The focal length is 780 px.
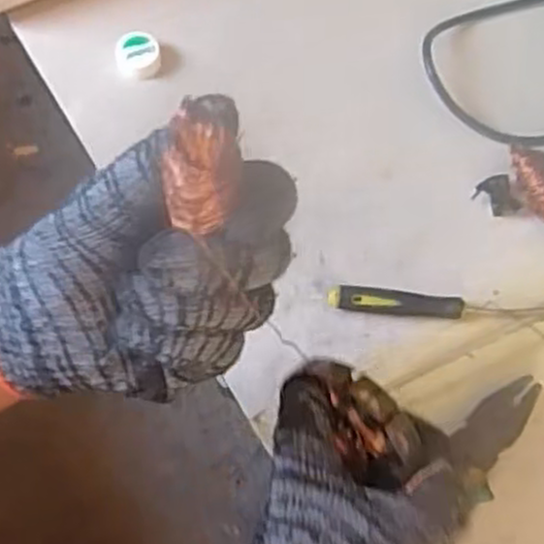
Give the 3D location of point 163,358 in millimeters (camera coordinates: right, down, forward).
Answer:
(-40, 32, 282)

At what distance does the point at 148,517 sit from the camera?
872 mm

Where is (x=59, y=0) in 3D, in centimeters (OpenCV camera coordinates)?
(-16.0, -20.2, 61.1)

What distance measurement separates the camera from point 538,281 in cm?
52.3

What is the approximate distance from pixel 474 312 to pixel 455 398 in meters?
0.060

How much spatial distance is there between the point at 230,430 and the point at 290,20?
48.6 cm

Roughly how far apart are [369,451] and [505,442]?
0.489ft

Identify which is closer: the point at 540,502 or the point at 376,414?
the point at 376,414

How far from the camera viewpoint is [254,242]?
267 mm

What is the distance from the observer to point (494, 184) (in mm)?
548

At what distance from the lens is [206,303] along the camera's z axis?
0.883 feet

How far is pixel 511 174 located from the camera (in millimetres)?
553

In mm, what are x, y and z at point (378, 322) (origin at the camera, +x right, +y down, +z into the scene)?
(70, 34, 510)

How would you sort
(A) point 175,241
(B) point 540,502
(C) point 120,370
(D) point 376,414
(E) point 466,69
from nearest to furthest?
(A) point 175,241 < (C) point 120,370 < (D) point 376,414 < (B) point 540,502 < (E) point 466,69

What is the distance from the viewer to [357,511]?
32.9cm

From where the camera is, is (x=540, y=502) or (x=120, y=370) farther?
(x=540, y=502)

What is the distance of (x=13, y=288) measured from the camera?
300mm

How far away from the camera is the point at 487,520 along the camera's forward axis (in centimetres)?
46.1

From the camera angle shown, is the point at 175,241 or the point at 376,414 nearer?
the point at 175,241

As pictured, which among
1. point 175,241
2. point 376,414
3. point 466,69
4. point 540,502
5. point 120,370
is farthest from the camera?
point 466,69

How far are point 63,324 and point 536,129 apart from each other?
0.404 metres

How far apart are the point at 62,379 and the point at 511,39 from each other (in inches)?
17.79

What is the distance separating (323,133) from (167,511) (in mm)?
508
